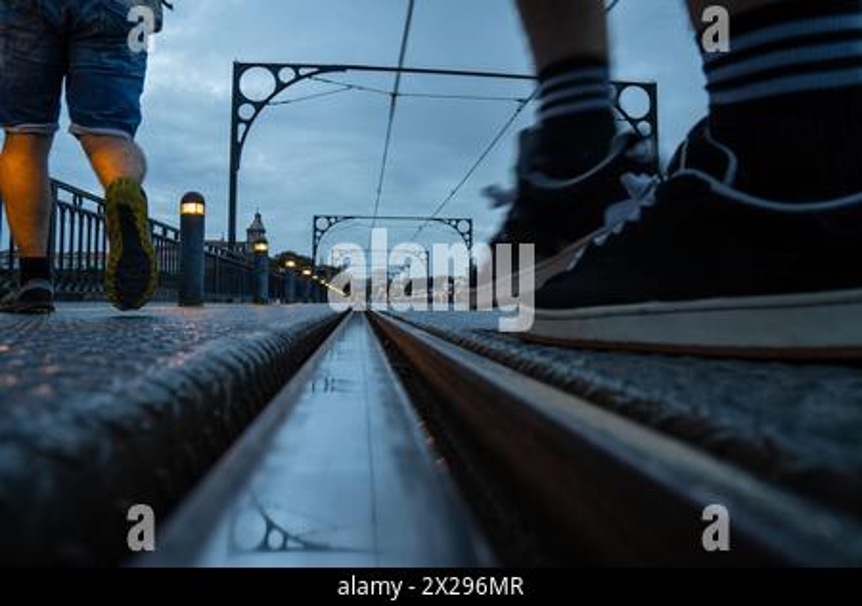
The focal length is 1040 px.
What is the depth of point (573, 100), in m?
1.30
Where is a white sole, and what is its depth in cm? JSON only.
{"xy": [550, 263], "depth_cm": 126.8}
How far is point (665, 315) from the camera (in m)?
1.01
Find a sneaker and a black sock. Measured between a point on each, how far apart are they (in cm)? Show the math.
Sneaker: at (567, 206), depth ≈ 123.3 cm
Black sock: at (575, 116), depth ≈ 129.0 cm
Offset in the image plane ≈ 11.8 cm
Depth offset = 129.0 − 123.3 = 5.7 cm
Distance = √(offset in the image plane² + depth offset²) = √(11.8² + 5.7²) = 13.1 cm
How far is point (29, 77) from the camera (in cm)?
190.0
